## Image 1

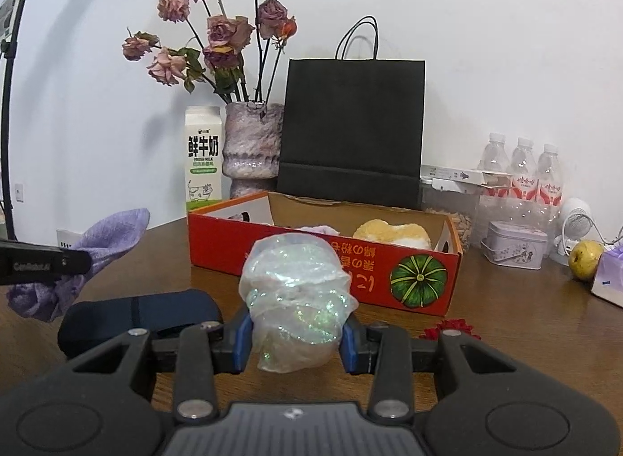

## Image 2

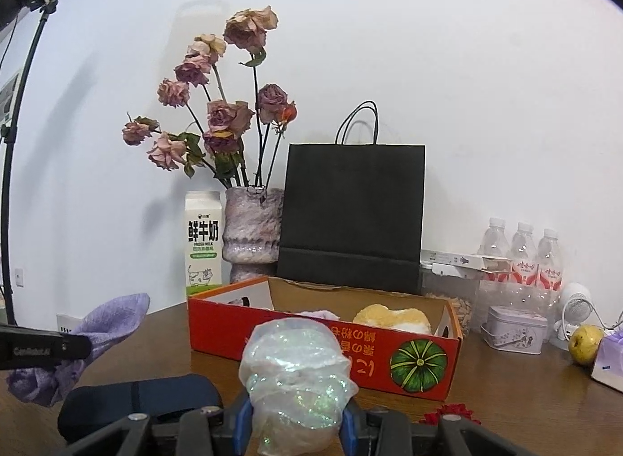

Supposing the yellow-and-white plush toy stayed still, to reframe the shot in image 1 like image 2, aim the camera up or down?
up

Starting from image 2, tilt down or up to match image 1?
down

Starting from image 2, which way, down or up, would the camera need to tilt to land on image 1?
down

